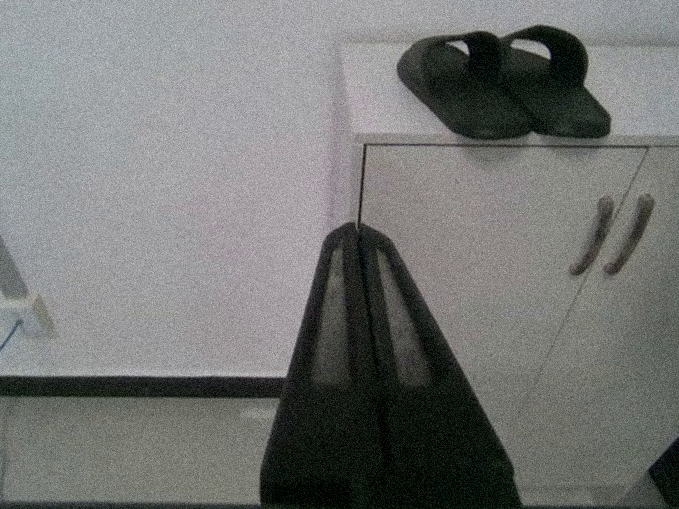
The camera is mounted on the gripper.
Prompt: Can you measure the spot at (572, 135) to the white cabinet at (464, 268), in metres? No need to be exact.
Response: 0.15 m

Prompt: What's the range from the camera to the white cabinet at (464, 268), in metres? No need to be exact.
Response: 0.46 m

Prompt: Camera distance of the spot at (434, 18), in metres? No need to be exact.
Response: 0.58 m

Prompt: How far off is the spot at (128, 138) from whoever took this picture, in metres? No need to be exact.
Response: 0.62 m

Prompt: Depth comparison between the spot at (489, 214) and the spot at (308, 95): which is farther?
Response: the spot at (308, 95)

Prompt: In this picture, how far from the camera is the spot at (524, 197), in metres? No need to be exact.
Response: 0.41 m

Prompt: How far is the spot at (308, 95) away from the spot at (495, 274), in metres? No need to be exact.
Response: 0.33 m

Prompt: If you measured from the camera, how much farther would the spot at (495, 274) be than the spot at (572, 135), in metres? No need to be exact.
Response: 0.09 m

